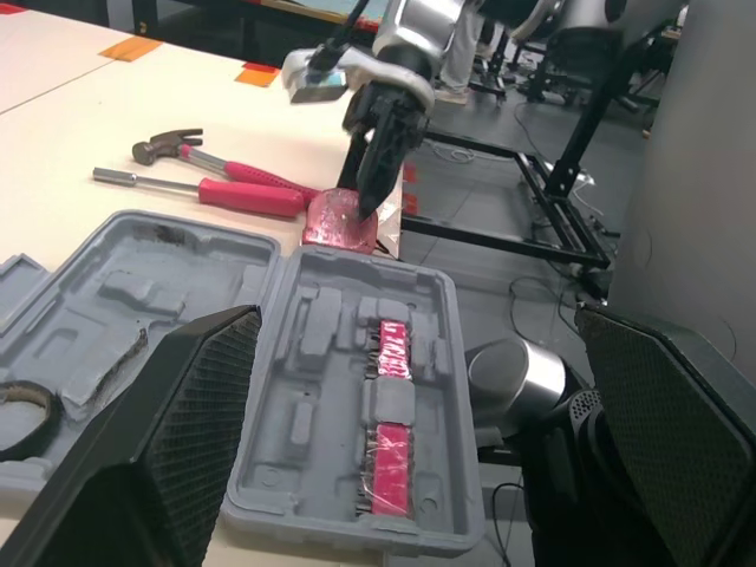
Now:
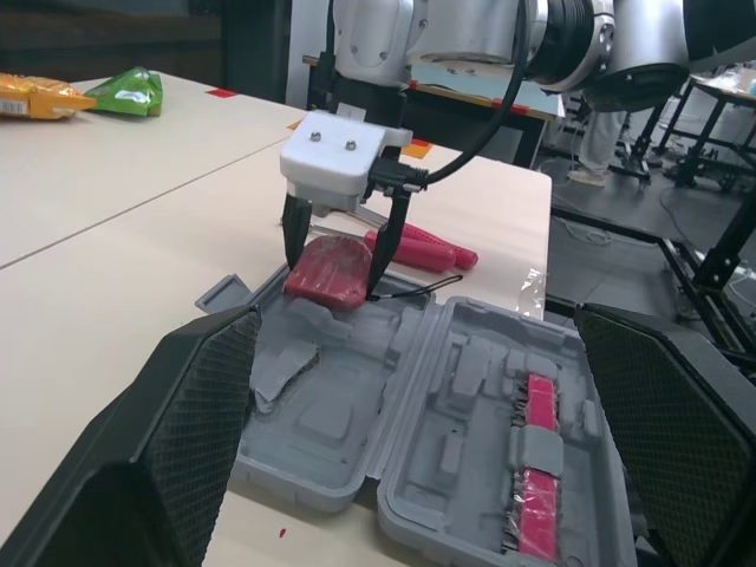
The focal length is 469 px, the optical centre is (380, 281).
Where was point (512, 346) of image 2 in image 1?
[364, 292]
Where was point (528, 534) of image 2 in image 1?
[381, 492]
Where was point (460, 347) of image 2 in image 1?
[308, 302]
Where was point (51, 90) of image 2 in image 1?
out of view
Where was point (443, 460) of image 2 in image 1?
[293, 431]
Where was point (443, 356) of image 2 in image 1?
[290, 315]
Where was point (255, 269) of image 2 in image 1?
[61, 240]
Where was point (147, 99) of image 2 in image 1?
out of view
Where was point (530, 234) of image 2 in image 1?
hidden
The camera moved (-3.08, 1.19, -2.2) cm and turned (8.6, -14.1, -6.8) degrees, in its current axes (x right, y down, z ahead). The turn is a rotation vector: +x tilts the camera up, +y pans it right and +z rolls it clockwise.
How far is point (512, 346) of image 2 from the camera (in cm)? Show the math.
In image 1: (364, 292)
Lens distortion: small
Corrected for the turn = (364, 292) rotated by (-8.6, 14.1, 6.8) degrees = (476, 369)
Parallax in x = 476 − 512 = -36 px
Pixels from centre = 476 − 380 = 96 px
Depth = (focal length × move right − pixels from centre × move ahead) ÷ parallax = (469 × (-3.08) − 96 × (-2.2)) ÷ (-36) = (-1444.52 − (-211.2)) ÷ (-36) = -1233.32 ÷ (-36) = 34.3 cm
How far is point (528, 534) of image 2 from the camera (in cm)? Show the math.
In image 1: (381, 492)
Lens distortion: small
Corrected for the turn = (381, 492) rotated by (-8.6, 14.1, 6.8) degrees = (471, 596)
Parallax in y = 596 − 534 = 62 px
Pixels from centre = 596 − 281 = 315 px
Depth = (focal length × move down − pixels from centre × move ahead) ÷ parallax = (469 × 1.19 − 315 × (-2.2)) ÷ 62 = (558.11 − (-693)) ÷ 62 = 1251.11 ÷ 62 = 20.2 cm
